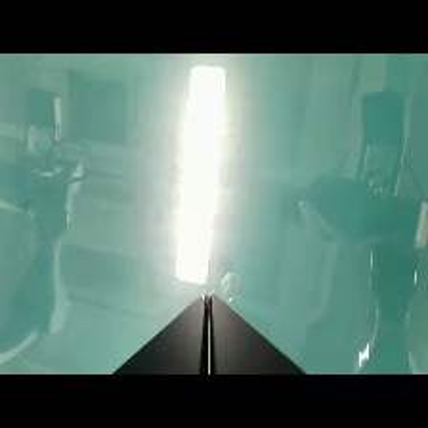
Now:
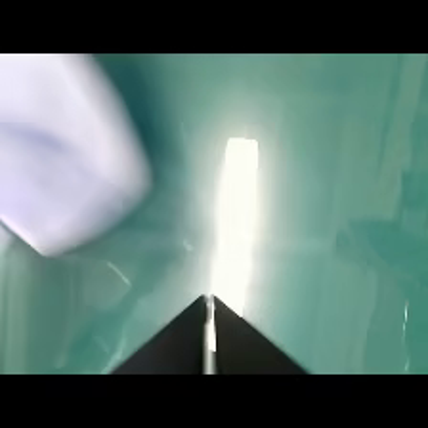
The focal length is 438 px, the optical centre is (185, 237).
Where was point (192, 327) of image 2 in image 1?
on the gripper
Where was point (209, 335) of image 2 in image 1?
moved
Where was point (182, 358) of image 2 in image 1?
on the gripper
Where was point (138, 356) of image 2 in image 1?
on the gripper
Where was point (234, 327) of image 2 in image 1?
on the gripper
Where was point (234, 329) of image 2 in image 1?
on the gripper
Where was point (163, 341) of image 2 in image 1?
on the gripper
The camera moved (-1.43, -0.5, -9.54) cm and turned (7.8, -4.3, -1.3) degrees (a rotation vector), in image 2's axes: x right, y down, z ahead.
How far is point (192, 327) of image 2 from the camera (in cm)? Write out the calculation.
In image 1: it moves with the camera, so can't triangulate
Depth ≈ 15.9 cm
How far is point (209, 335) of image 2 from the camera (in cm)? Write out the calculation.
In image 1: it moved, so can't triangulate
Depth ≈ 17.6 cm
